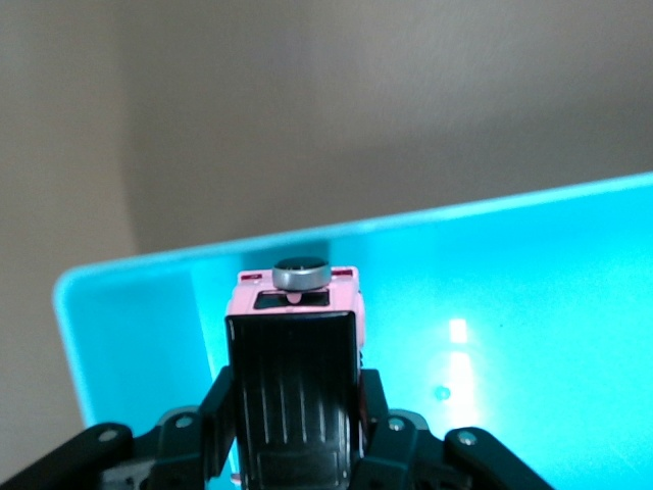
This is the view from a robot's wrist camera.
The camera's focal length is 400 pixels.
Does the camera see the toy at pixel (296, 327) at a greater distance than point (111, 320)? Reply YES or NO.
NO
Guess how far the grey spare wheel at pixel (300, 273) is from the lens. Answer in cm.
about 13.9 cm
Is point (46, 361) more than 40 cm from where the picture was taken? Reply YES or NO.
NO
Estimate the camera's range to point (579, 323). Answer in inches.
about 9.5 in
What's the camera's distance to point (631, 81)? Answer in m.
about 0.224 m
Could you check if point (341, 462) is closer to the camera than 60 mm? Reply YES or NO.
NO
